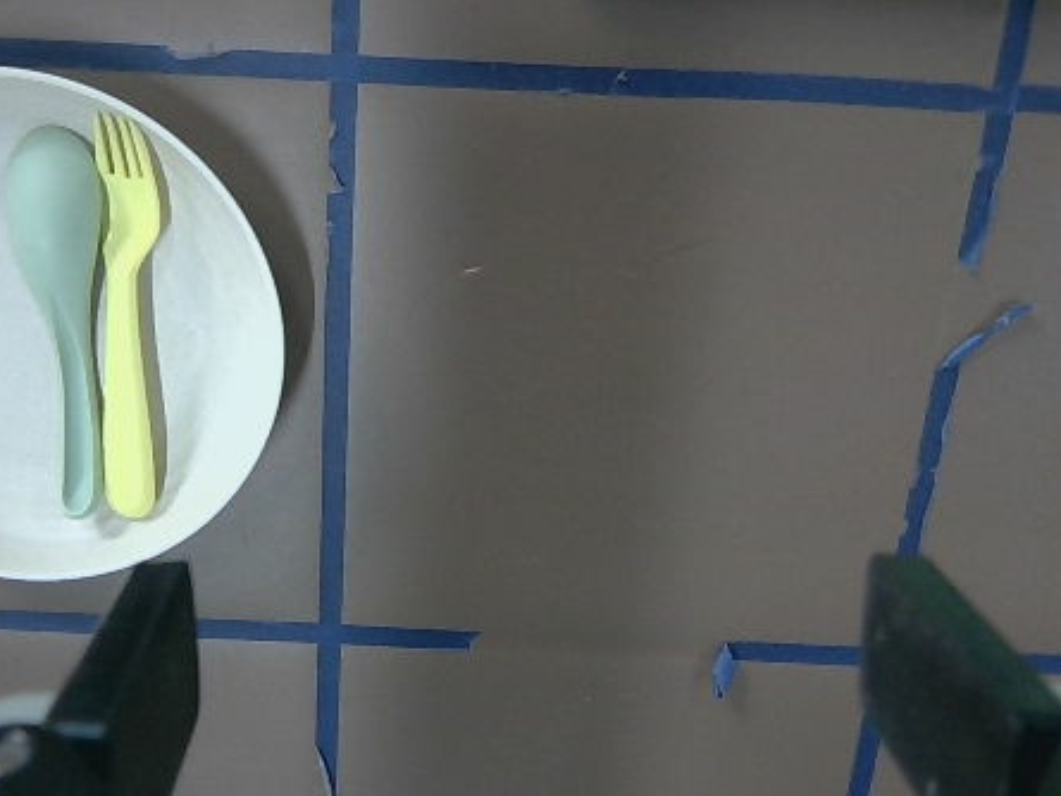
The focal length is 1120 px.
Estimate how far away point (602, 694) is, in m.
0.487
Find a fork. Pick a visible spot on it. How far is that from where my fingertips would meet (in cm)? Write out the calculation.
Where the fingertips would meet: pixel (526, 586), depth ~ 15.9 cm
Fork: pixel (122, 153), depth ~ 40.8 cm
Forward = object depth - fingertip depth = 40.8 - 15.9 = 24.9 cm
Right of the fingertips ~ -13.0 cm
Down from the fingertips ~ -9.8 cm
Total distance = sqrt(forward**2 + right**2 + down**2) = sqrt(24.9**2 + (-13.0)**2 + (-9.8)**2) = 29.7 cm
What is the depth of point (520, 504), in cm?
45.9
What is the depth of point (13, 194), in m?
0.408
